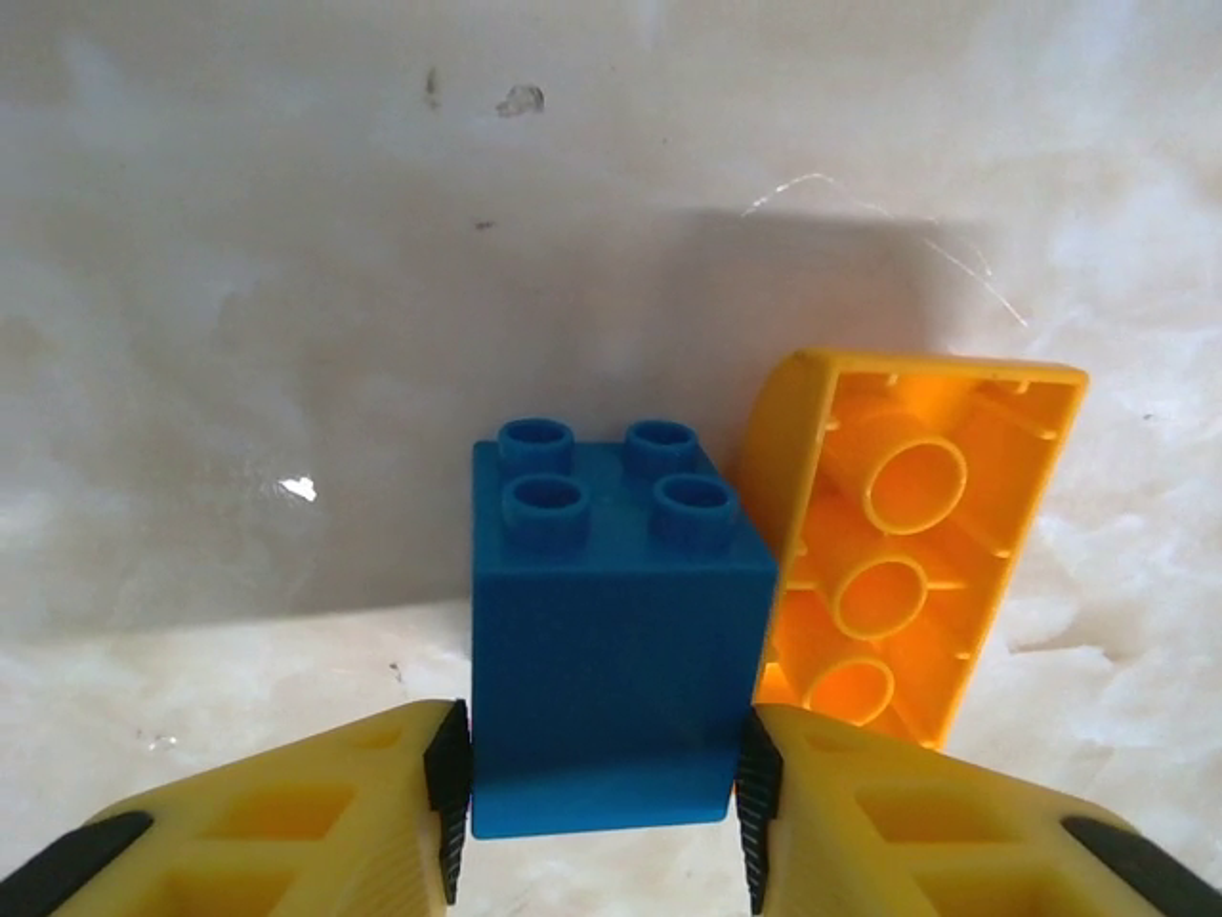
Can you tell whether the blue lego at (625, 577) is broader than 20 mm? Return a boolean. true
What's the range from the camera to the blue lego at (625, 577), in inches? 3.0 in
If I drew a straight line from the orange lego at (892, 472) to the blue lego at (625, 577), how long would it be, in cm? 3.7 cm
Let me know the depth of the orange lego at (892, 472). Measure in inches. 3.5 in
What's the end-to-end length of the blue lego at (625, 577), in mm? 48 mm
